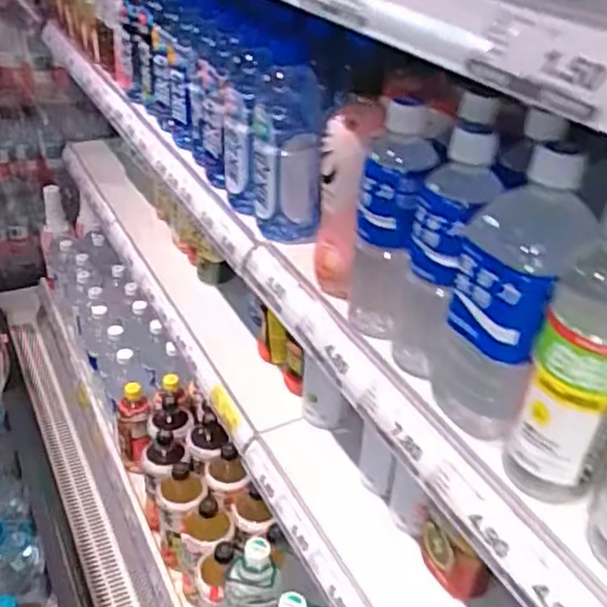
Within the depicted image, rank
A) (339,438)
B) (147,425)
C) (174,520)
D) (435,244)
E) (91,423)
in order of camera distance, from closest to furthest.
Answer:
1. (435,244)
2. (339,438)
3. (174,520)
4. (147,425)
5. (91,423)

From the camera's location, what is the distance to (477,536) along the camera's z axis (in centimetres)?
46.8

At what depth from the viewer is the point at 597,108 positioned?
1.006 ft

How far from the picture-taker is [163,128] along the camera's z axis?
101.4 centimetres

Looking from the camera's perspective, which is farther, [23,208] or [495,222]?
[23,208]

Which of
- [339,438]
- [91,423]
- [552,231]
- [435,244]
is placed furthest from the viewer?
[91,423]

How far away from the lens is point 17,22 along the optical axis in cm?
156.2

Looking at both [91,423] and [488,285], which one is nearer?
[488,285]

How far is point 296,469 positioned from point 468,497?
510 millimetres

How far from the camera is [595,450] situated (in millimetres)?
424

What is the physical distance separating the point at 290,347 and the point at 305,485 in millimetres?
206

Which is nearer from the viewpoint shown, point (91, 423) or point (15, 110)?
point (91, 423)

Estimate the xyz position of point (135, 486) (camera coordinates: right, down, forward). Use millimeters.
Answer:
(-330, 359, 1289)

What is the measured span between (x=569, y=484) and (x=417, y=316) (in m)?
0.181

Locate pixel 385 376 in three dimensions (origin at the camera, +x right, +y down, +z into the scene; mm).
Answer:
(70, 62, 565)

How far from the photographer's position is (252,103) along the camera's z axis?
0.720 metres

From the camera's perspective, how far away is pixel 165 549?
3.788 feet

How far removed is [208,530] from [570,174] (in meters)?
0.847

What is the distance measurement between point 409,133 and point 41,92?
1410mm

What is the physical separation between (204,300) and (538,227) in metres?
0.876

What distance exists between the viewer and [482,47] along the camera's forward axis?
364mm

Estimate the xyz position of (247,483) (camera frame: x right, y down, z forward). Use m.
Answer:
(-0.093, 0.300, 1.095)

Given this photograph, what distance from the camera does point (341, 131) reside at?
57.9 cm
